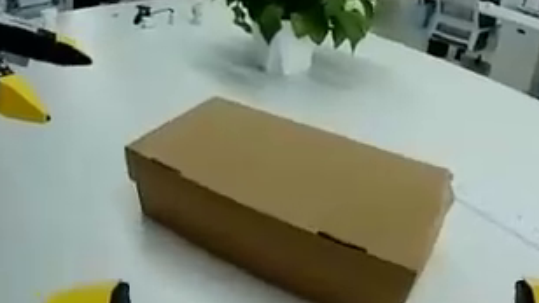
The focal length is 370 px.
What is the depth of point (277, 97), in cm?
71.0
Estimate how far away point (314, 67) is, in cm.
89.1
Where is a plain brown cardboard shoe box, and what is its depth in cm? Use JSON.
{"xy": [333, 218], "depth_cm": 28.5}
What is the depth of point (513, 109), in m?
0.81
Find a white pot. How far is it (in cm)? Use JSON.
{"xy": [287, 56], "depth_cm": 80.3}
